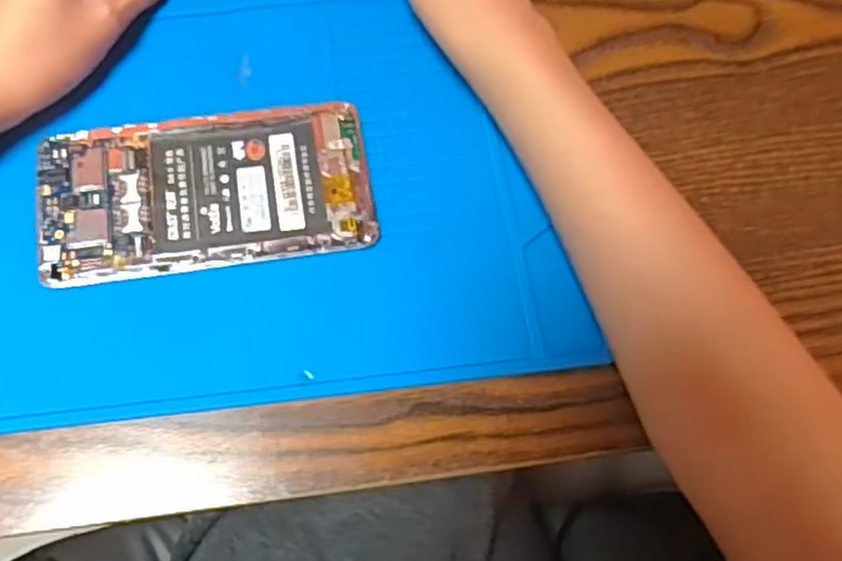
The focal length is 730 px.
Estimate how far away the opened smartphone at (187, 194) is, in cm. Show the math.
Opposite edges: (37, 215), (368, 170)
Physical size parallel to the image plane ≈ 14.5 cm
Size in pixels = √((368 - 37)² + (215 - 170)²) = 334 px
Depth = focal length × physical size / size in pixels = 730 × 14.5 / 334 = 31.7 cm
